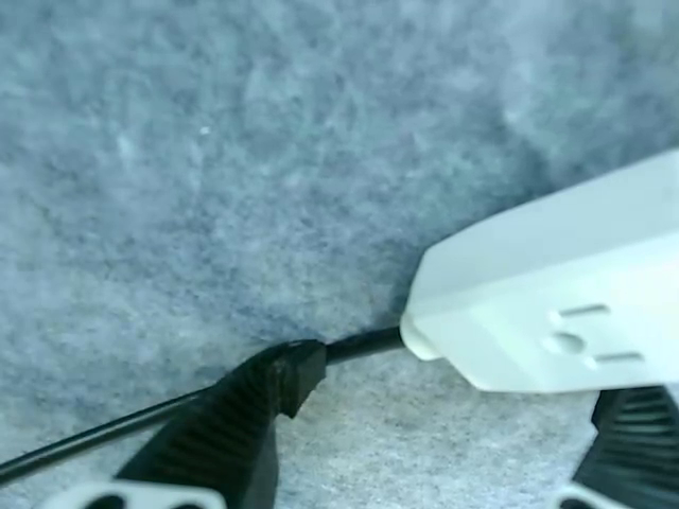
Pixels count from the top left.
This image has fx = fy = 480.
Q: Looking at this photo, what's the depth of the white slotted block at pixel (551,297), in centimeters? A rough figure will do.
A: 6
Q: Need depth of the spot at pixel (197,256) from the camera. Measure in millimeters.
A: 94
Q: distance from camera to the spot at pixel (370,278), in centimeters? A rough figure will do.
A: 9
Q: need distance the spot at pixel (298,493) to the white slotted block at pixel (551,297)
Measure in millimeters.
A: 110
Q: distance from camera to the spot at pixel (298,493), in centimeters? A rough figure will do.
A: 14
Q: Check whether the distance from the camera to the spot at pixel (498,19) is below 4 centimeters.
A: no
